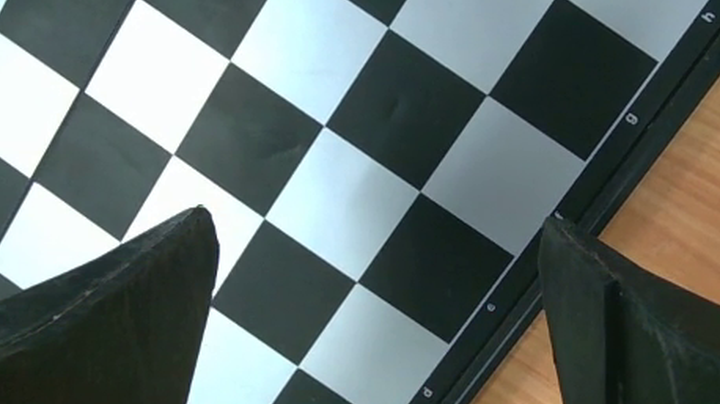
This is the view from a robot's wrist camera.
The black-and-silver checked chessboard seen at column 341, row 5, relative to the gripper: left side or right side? Left.
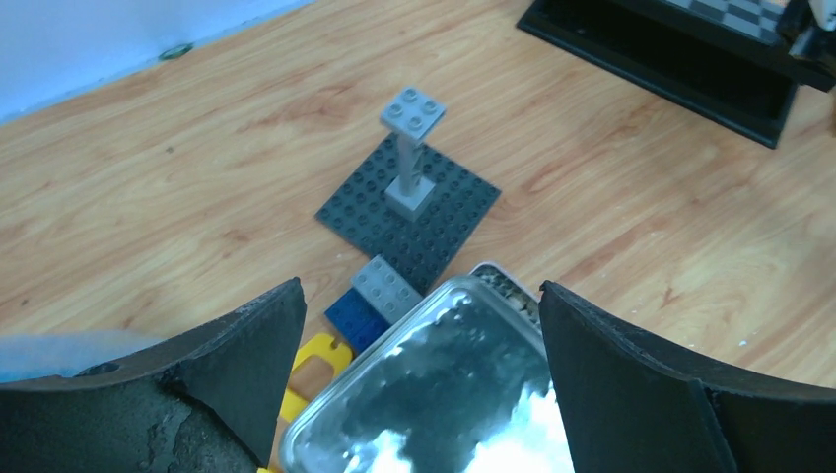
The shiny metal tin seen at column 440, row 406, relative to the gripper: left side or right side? Right.
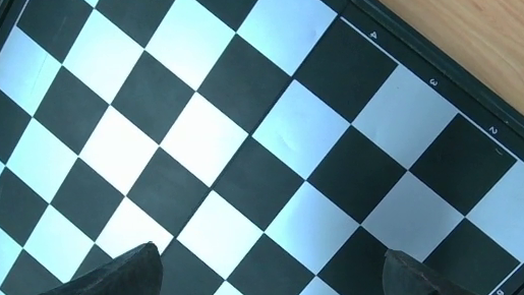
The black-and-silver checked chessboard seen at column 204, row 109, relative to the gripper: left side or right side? Left.
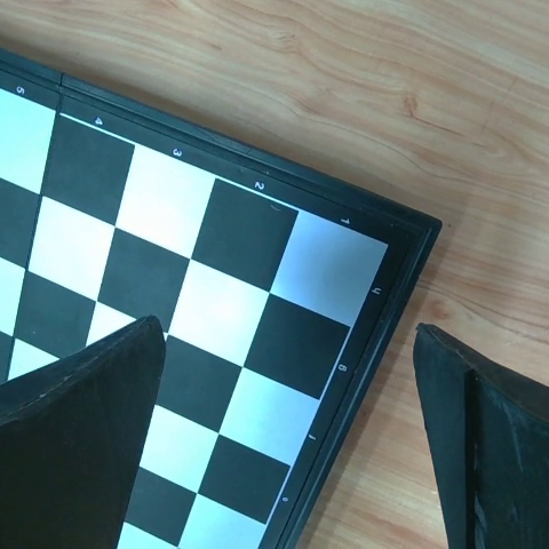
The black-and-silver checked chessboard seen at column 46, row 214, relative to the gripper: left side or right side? Left.
